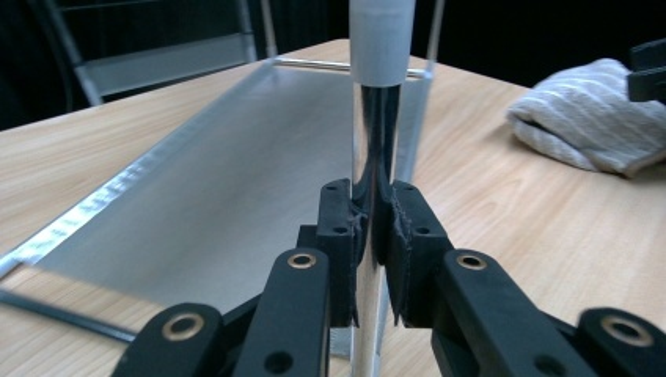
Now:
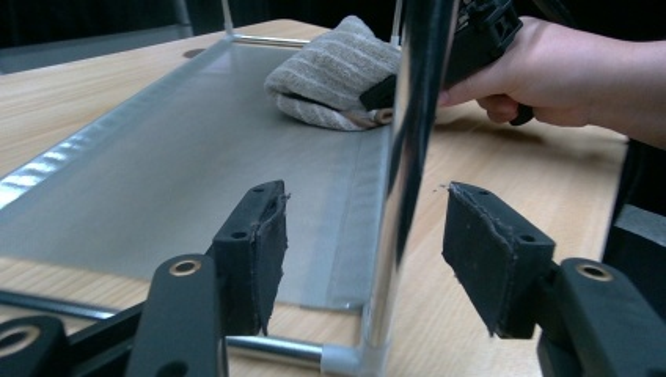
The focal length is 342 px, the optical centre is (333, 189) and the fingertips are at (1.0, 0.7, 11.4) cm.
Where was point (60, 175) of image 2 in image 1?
[124, 198]
